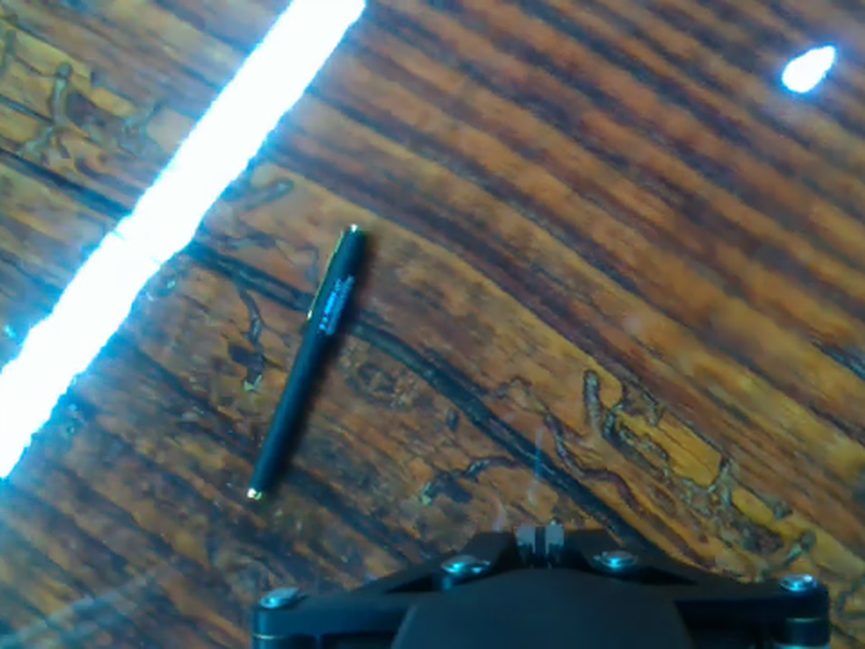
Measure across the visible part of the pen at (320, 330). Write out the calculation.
True size ≈ 14.1 cm
Edge pixels: (262, 496), (357, 228)
Size in pixels = √((357 - 262)² + (496 - 228)²) = 284 px
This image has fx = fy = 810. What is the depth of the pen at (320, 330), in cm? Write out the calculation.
Distance from the camera = focal length · true size / size in pixels = 810 · 14.1 / 284 = 40.2 cm
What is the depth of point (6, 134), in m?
0.40
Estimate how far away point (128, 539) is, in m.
0.41
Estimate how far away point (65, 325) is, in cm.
40.6
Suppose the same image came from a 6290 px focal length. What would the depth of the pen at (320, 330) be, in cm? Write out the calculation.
Distance from the camera = focal length · true size / size in pixels = 6290 · 14.1 / 284 = 312.3 cm
